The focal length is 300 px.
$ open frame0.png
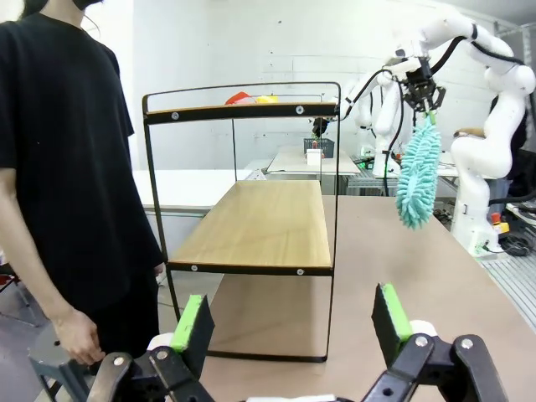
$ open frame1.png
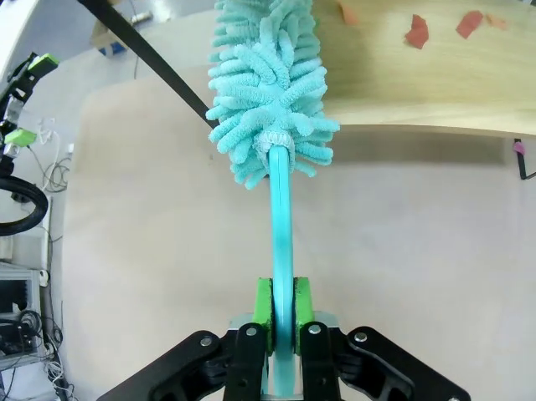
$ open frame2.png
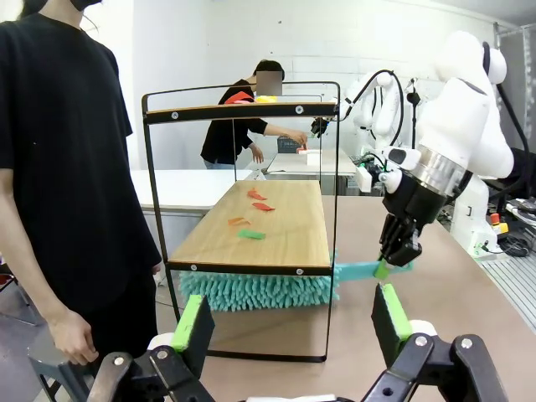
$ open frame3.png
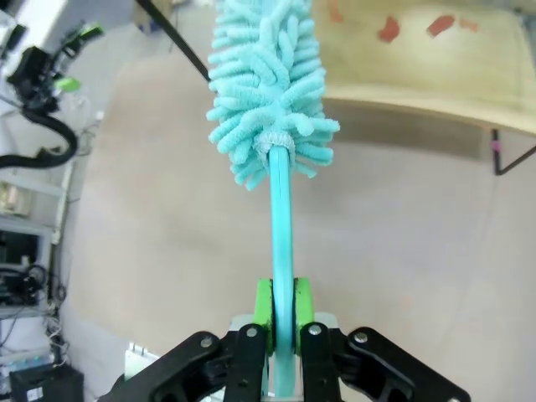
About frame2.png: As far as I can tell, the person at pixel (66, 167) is 43.9 centimetres from the camera.
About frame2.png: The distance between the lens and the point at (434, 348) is 8.5 centimetres.
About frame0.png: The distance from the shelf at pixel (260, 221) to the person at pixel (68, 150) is 35.3 centimetres.
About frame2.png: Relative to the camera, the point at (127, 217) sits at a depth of 61.1 centimetres.
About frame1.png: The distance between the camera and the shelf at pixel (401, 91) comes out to 23.5 centimetres.
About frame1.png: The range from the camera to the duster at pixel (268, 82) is 13.5 centimetres.
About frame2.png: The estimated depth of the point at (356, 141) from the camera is 281.1 centimetres.
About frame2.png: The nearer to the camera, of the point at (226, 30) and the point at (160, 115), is the point at (160, 115).
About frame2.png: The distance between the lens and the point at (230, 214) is 50.1 centimetres.
